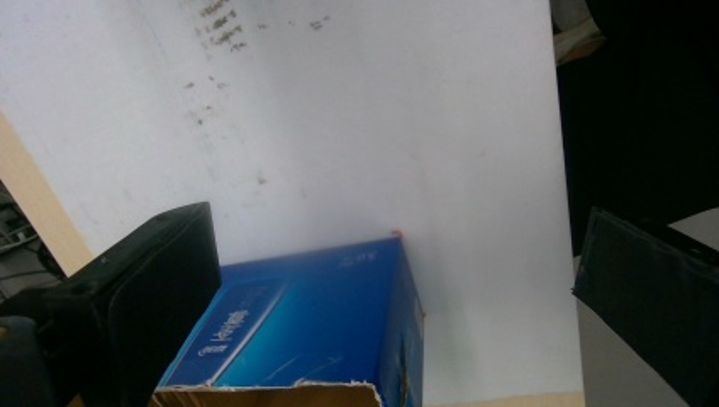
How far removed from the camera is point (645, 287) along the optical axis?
0.235ft

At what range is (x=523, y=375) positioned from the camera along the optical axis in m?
0.39

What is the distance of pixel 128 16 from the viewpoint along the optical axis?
306mm

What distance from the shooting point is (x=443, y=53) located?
0.28 meters

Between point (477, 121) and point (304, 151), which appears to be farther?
point (304, 151)

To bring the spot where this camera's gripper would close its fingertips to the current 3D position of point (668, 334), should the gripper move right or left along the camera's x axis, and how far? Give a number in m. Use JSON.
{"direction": "right", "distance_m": 0.053}

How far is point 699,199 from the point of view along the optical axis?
355 millimetres

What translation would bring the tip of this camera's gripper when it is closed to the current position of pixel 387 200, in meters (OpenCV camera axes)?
(0.020, 0.002, 0.225)

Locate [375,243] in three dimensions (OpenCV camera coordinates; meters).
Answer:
(0.015, 0.037, 0.346)

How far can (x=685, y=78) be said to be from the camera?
322mm

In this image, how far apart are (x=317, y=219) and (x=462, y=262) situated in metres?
0.14

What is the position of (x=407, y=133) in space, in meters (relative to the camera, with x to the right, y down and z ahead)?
(0.040, -0.059, 0.305)

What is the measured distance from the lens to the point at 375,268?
305mm

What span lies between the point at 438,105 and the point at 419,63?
36 mm

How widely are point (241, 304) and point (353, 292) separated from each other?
0.10 metres

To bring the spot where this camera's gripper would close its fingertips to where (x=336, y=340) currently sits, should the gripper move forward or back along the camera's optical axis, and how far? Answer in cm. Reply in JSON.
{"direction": "forward", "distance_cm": 13.0}

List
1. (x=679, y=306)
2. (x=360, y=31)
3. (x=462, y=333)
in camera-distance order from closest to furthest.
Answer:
(x=679, y=306)
(x=360, y=31)
(x=462, y=333)

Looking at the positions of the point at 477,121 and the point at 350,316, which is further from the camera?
the point at 477,121

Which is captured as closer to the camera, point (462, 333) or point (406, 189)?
point (406, 189)

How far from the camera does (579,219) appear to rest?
0.39m

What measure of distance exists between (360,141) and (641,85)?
0.27 meters

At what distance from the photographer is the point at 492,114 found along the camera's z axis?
28.7 centimetres

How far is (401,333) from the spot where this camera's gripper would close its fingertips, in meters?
0.19

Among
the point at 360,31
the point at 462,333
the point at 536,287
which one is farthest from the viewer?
the point at 462,333

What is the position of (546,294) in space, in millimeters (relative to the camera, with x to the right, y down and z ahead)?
(176, 85, 345)

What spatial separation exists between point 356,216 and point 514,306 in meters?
0.18

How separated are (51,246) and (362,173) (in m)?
0.41
